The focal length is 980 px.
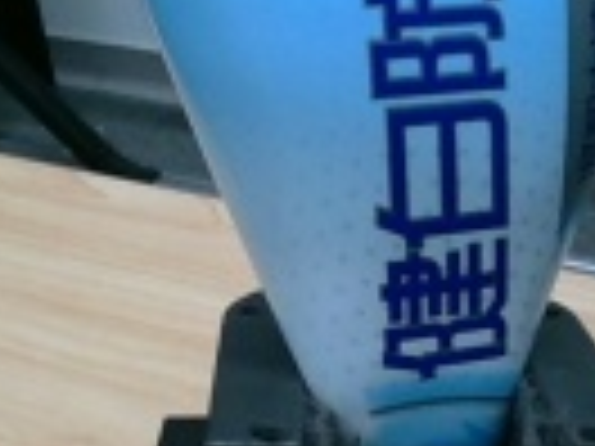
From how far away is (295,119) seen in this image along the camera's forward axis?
0.072 m

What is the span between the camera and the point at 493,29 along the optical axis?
0.228ft

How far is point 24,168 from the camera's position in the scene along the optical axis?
560 mm

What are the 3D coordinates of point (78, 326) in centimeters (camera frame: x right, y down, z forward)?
(-10.1, 4.8, 45.0)

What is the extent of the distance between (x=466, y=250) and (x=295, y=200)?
0.014 meters

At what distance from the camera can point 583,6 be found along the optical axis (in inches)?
2.78

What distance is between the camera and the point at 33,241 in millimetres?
506

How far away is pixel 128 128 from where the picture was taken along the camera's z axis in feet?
5.732

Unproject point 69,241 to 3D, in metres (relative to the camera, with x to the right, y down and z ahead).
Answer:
(-0.116, 0.010, 0.503)

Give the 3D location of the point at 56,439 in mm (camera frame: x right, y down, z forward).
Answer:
(-99, 89, 396)

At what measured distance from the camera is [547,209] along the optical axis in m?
0.075

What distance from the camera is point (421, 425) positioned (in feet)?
0.265

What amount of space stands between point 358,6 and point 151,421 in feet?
1.151

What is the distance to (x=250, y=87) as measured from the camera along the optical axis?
72mm
